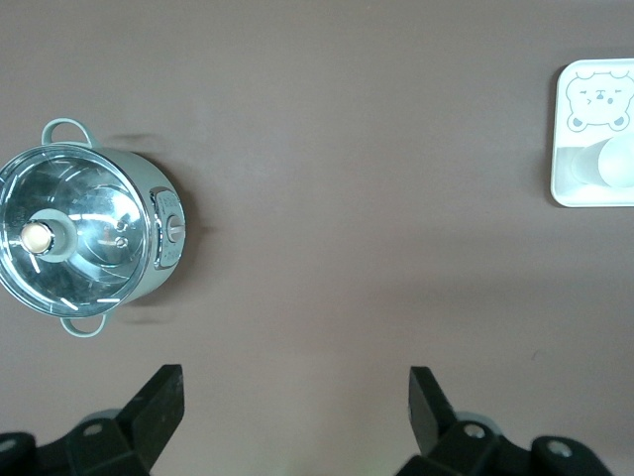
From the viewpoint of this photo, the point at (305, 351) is 67 centimetres away.
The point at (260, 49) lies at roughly 61 centimetres from the camera.
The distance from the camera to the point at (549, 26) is 58 centimetres.
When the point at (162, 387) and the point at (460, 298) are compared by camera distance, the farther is the point at (460, 298).
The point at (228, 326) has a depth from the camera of 67 centimetres.
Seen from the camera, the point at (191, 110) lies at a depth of 63 centimetres.
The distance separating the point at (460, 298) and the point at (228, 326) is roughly 40 centimetres.
